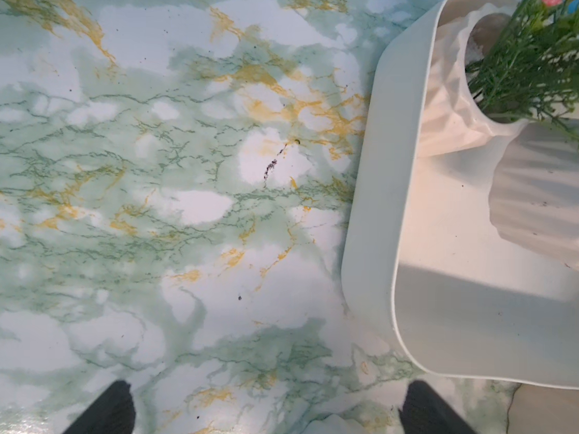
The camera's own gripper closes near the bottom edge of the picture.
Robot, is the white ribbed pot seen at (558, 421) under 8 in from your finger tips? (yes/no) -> No
